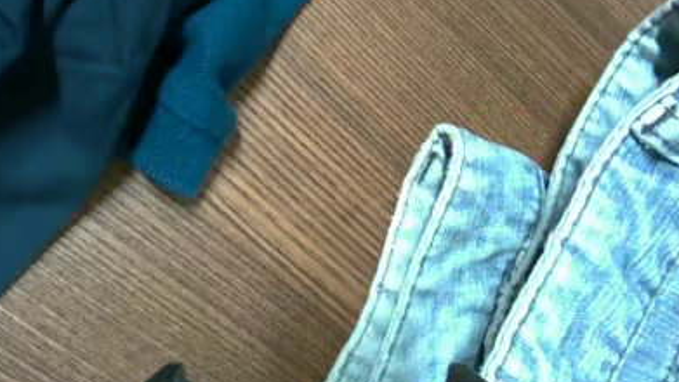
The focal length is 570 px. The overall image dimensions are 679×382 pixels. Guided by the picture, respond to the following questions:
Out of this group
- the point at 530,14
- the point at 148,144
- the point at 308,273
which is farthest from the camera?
the point at 530,14

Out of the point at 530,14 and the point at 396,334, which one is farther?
the point at 530,14

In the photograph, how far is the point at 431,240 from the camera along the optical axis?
15.2 centimetres

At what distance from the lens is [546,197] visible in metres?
0.170

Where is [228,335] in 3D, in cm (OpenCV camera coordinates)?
(-3.2, 4.2, 16.3)

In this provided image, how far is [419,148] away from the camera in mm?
188

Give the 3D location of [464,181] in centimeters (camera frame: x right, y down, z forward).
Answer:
(3.3, -0.3, 15.2)

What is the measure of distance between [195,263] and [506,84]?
0.123 m

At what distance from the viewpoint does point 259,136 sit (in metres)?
0.171

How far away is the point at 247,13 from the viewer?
5.94 inches

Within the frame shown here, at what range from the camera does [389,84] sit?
186mm

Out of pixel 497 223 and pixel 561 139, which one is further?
pixel 561 139

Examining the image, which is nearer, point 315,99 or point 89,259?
point 89,259

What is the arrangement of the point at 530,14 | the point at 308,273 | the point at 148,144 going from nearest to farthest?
the point at 148,144 < the point at 308,273 < the point at 530,14

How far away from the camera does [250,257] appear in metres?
0.167

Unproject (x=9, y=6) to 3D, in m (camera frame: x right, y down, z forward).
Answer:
(-0.071, -0.040, 0.118)

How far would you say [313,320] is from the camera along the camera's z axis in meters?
0.172

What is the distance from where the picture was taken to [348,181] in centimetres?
17.9

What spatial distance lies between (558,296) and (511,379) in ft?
0.085

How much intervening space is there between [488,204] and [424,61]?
0.060 meters

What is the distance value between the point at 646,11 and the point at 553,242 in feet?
0.428

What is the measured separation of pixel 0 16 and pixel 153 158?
0.155ft

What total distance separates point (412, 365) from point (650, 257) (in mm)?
82
